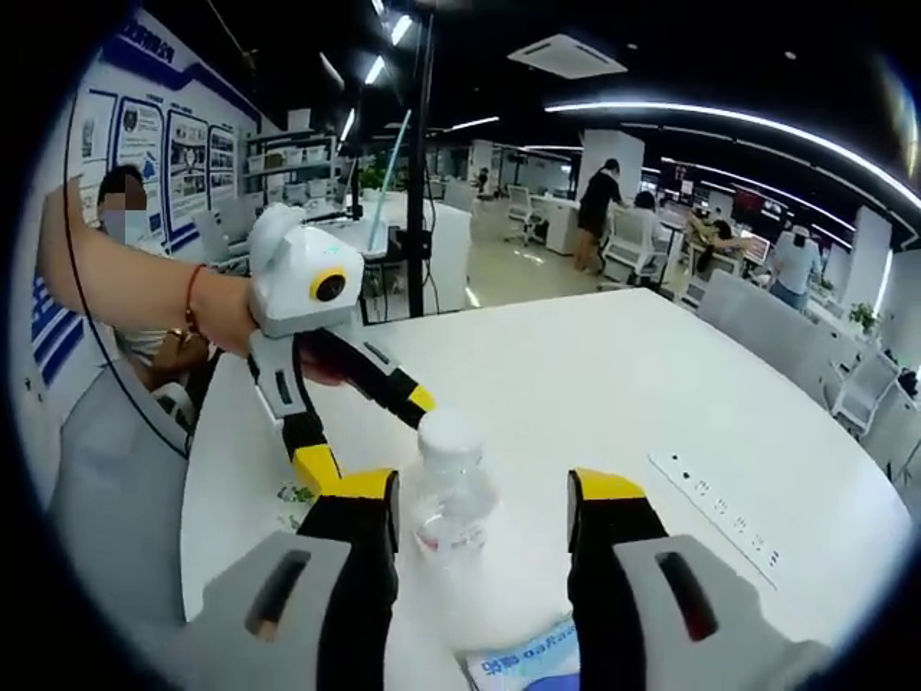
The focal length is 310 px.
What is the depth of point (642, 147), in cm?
434.1
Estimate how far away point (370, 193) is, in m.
2.310
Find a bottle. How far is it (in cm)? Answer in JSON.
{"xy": [452, 493], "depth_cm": 14.2}
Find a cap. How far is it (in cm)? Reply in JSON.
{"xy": [449, 438], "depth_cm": 13.3}
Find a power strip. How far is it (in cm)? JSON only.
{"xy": [711, 503], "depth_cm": 24.9}
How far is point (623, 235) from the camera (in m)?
2.650
